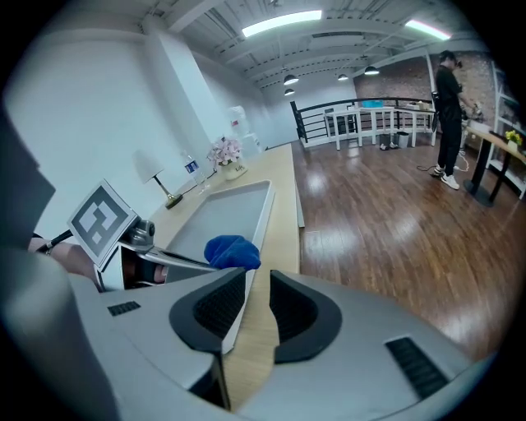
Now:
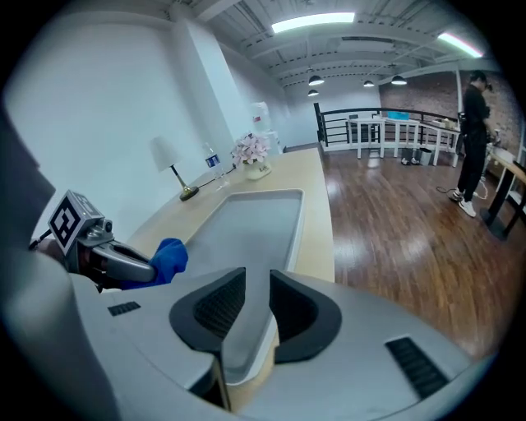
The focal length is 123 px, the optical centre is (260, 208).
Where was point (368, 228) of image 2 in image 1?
[353, 213]
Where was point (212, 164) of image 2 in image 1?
[191, 170]
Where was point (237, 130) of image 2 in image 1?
[214, 135]
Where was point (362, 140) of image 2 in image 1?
[340, 132]
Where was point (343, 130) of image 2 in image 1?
[322, 124]
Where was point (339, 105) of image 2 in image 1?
[315, 101]
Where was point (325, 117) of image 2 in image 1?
[302, 114]
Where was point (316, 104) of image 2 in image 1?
[293, 103]
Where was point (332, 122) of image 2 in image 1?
[309, 118]
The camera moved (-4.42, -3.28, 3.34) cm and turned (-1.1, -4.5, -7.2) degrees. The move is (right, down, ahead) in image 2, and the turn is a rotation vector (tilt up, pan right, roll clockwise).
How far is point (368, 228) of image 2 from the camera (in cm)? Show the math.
In image 1: (353, 213)
Lens distortion: too large to triangulate
Estimated depth ≈ 93.4 cm
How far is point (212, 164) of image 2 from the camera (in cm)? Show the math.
In image 1: (191, 170)
Lens distortion: too large to triangulate
Estimated depth ≈ 54.0 cm
